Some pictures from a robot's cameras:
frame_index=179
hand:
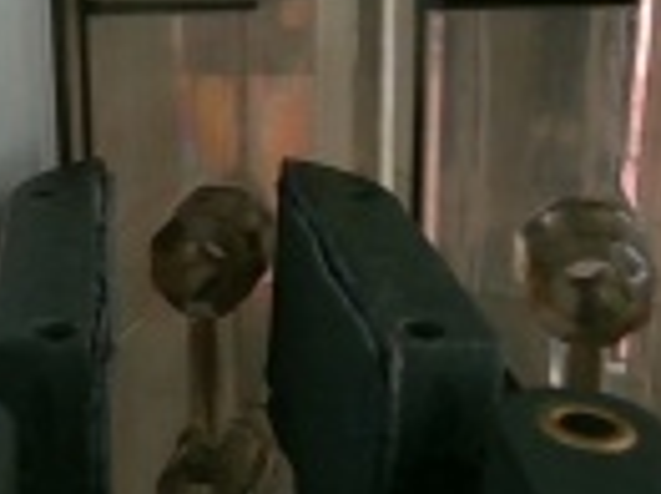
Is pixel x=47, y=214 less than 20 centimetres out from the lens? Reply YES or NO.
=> YES
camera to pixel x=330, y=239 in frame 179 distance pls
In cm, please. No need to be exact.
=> 9
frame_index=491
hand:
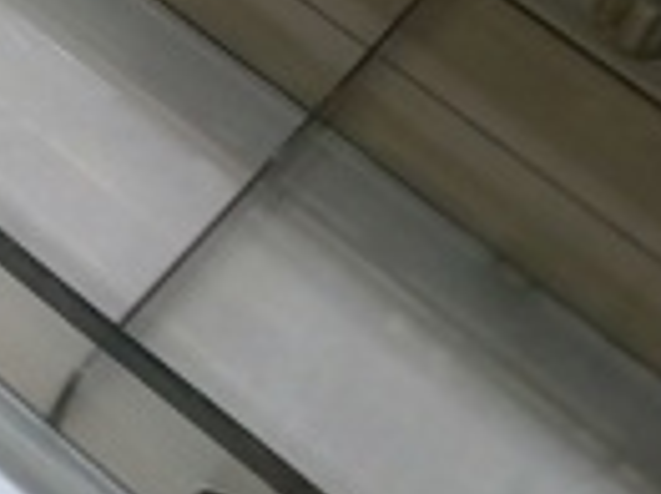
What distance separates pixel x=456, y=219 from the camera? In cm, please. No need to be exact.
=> 17
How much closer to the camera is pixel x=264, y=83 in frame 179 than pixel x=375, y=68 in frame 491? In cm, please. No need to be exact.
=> 6
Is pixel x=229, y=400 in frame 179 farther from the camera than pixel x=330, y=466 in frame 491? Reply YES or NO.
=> NO
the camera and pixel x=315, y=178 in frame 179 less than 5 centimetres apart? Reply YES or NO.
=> NO
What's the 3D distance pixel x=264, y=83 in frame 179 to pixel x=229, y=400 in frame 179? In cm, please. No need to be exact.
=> 3
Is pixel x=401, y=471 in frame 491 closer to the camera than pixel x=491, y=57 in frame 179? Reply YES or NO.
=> NO
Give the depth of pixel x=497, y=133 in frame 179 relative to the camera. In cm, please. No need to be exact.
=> 10
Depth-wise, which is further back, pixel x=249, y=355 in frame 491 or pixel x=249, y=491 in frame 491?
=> pixel x=249, y=355 in frame 491
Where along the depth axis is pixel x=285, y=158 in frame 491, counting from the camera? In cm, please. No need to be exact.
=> 17
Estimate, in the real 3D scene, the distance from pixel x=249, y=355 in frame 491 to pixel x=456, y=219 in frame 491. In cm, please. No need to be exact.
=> 4
